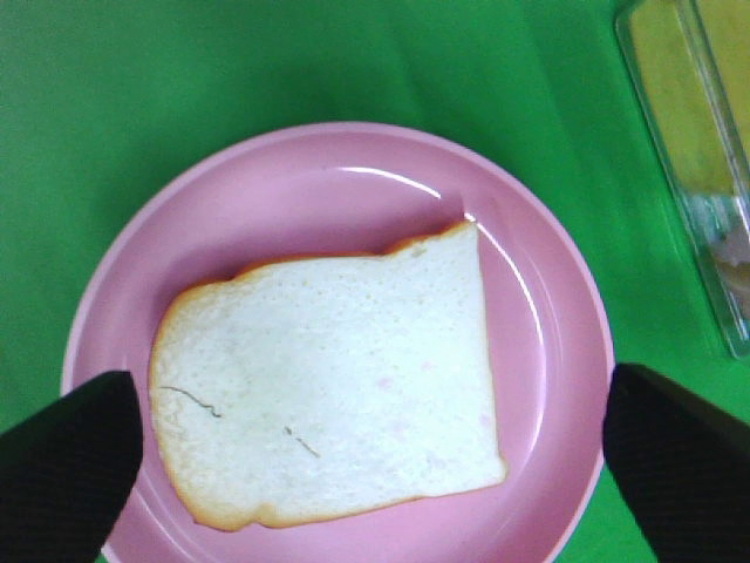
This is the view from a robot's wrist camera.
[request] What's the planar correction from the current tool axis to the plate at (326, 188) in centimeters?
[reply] 1.7 cm left, 1.4 cm up.
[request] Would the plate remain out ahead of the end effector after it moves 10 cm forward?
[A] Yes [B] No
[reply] A
